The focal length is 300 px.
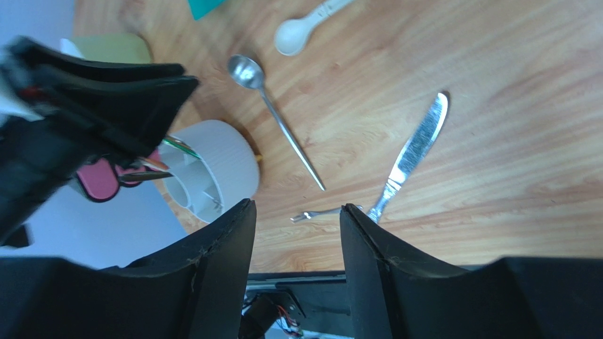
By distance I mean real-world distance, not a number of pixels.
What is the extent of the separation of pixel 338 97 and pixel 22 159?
0.283m

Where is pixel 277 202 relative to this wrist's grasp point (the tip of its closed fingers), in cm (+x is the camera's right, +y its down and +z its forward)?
(-3.3, 3.9, 35.9)

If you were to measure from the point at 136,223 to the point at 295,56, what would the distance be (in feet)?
2.264

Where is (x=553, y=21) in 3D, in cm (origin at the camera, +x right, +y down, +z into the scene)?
(17.4, -10.0, 20.4)

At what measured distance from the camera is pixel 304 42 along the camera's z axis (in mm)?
324

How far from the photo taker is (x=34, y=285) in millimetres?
33

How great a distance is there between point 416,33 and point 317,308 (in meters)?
0.502

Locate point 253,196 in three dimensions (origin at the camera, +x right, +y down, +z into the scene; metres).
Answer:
(-0.079, 0.050, 0.546)

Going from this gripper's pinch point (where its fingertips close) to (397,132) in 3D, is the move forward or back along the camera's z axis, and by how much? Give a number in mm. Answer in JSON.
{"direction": "forward", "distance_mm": 165}

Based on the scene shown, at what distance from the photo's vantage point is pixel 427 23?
251mm

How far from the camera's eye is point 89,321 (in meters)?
0.039

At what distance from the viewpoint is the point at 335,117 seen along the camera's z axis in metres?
0.355

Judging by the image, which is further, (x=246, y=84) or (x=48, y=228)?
(x=48, y=228)

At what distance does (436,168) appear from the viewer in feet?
1.000

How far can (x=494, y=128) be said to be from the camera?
25.6 centimetres

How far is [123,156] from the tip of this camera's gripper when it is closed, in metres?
0.179

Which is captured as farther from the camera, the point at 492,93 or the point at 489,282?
the point at 492,93

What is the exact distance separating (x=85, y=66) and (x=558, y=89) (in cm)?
36.0

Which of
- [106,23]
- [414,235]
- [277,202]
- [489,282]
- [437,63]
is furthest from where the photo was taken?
[106,23]

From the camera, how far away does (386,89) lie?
0.301m

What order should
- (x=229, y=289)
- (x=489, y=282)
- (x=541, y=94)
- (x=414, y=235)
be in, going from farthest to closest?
1. (x=414, y=235)
2. (x=541, y=94)
3. (x=229, y=289)
4. (x=489, y=282)

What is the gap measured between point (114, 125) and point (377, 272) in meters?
0.239

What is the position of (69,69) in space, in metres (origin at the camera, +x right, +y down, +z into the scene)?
(-0.175, -0.076, 0.231)

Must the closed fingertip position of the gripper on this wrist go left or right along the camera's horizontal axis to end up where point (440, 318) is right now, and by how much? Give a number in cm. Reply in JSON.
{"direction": "right", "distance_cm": 2.4}

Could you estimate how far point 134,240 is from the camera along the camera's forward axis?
0.806m

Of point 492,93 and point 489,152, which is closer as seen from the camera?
point 492,93

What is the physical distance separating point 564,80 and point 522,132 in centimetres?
4.5
